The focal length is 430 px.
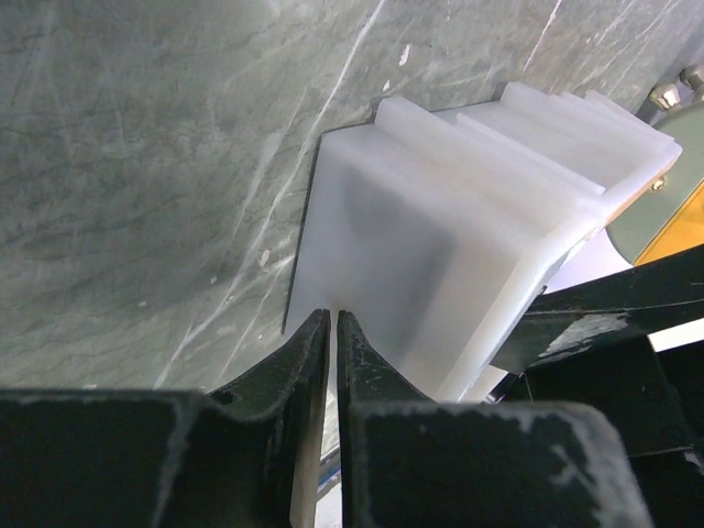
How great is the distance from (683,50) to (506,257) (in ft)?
1.773

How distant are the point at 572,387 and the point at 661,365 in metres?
0.033

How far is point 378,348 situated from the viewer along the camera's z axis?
0.149 meters

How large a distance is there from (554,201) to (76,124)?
0.109m

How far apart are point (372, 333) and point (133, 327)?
75mm

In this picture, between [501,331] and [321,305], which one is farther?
[321,305]

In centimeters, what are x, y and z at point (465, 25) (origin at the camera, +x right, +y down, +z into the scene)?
(4.2, -8.7, 15.4)

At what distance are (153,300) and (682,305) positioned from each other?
6.52 inches

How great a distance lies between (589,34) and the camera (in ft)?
0.796

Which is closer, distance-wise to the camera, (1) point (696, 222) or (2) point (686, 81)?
(1) point (696, 222)

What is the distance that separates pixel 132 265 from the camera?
0.113m

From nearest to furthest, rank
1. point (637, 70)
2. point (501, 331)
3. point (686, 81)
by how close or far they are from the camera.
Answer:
point (501, 331)
point (637, 70)
point (686, 81)

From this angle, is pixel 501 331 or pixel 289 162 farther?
pixel 289 162

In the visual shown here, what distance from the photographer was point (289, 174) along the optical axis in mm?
135

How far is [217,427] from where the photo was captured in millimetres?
36

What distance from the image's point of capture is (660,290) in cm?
14.0

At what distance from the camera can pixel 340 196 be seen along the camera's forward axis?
0.136 m

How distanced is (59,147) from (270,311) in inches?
4.10

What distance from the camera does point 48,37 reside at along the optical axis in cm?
7.2

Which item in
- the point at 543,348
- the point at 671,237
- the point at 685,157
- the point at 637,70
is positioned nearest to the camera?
the point at 543,348

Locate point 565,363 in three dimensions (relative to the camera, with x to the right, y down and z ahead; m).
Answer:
(0.089, 0.040, 0.178)

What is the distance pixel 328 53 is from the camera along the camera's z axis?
0.117 metres

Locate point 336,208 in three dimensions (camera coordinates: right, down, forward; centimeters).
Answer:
(-0.5, -1.9, 13.9)
